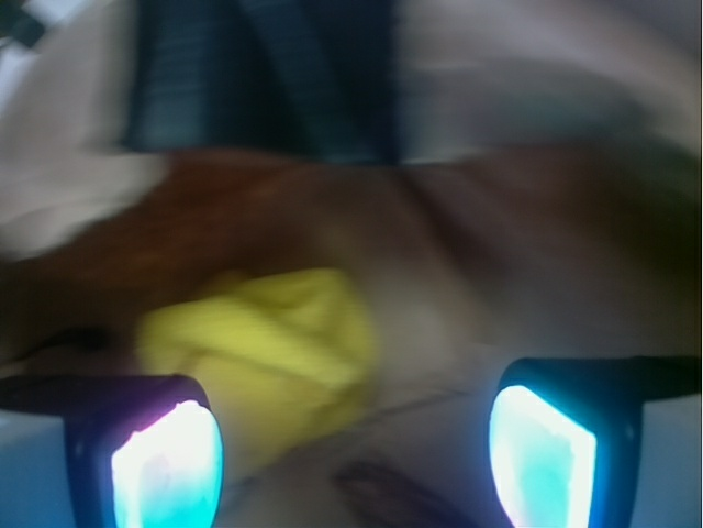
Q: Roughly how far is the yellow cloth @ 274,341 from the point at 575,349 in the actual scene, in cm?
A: ~10.4 cm.
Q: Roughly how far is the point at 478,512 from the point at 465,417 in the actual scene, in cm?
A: ~3.3 cm.
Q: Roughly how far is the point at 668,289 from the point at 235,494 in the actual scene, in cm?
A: ~18.4 cm.
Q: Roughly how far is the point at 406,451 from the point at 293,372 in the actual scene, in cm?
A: ~5.4 cm.
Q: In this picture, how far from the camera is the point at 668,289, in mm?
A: ~118 mm.
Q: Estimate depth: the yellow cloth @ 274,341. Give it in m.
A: ~0.117 m.
